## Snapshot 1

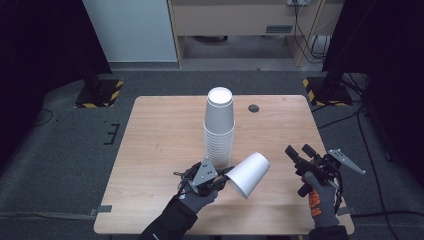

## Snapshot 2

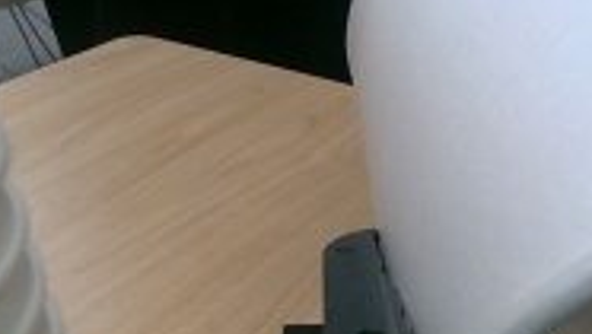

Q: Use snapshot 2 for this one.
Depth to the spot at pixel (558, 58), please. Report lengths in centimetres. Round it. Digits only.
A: 8
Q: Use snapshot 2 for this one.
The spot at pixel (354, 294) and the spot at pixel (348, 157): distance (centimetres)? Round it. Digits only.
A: 36
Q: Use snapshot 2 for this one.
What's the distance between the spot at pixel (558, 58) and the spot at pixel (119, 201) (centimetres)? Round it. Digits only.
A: 35
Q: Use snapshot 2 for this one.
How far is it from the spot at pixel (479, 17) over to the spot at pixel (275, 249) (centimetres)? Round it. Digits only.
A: 27
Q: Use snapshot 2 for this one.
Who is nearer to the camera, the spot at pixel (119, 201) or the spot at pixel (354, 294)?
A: spot at pixel (354, 294)
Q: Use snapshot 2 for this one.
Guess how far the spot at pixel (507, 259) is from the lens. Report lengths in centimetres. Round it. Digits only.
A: 7
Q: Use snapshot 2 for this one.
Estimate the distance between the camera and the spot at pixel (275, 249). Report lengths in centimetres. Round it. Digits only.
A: 36
